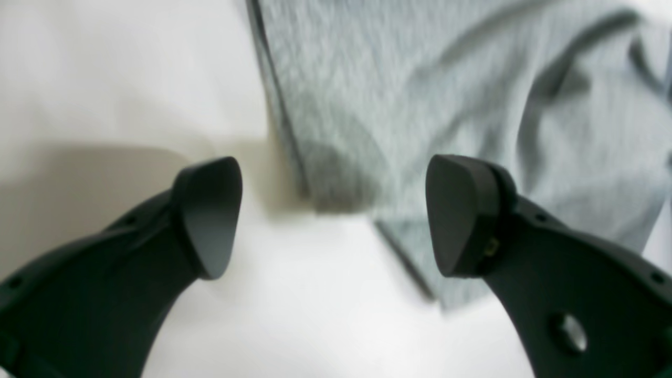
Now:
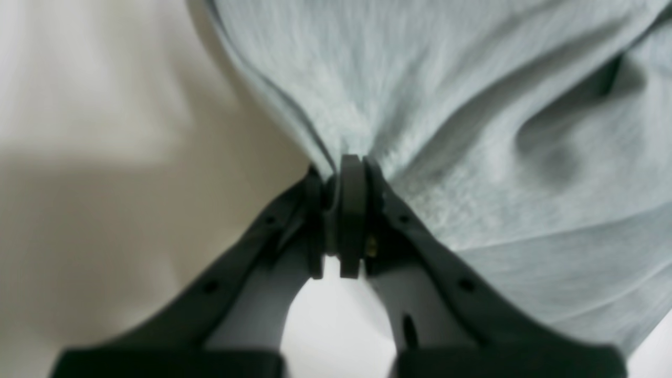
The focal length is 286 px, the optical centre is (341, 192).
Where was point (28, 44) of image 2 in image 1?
out of view
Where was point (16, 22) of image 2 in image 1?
out of view
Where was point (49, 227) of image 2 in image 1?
out of view
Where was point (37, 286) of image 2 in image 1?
out of view
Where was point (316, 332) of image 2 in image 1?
out of view
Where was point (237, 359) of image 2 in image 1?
on the gripper
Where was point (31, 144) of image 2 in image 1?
out of view
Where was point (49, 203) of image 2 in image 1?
out of view
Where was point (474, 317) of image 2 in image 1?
on the gripper
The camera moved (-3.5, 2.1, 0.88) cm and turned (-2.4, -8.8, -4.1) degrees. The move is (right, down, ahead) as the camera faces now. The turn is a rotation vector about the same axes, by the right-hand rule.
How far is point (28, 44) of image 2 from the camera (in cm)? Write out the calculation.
In image 1: out of view, so can't triangulate
Depth ≈ 11.9 cm
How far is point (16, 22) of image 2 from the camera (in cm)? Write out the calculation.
In image 1: out of view, so can't triangulate
Depth ≈ 11.8 cm
